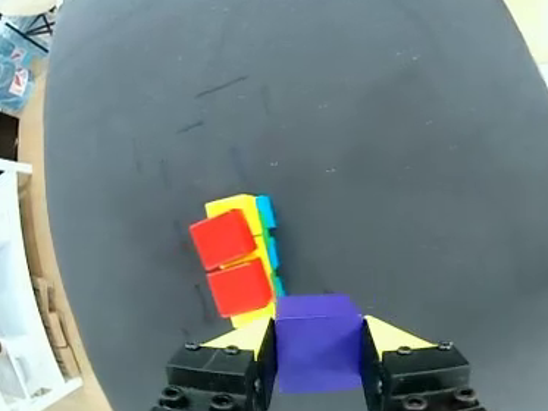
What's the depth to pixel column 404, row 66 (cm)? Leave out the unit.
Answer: 28.3
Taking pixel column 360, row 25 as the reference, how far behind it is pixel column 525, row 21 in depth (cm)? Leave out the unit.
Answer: 57.4
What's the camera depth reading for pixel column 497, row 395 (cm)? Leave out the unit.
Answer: 24.3
